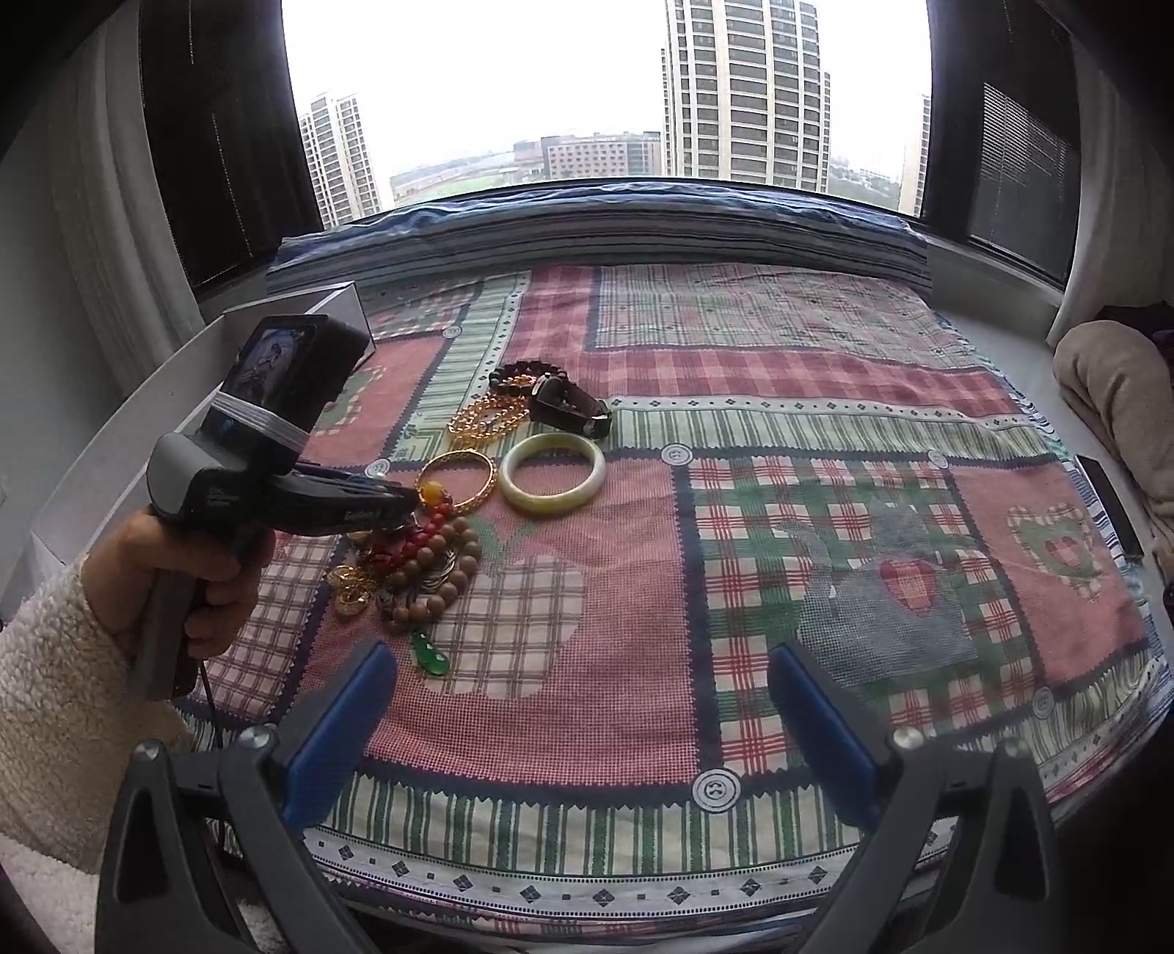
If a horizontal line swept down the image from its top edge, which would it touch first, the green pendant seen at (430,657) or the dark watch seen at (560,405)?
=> the dark watch
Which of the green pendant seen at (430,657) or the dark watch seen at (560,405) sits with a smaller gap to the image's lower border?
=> the green pendant
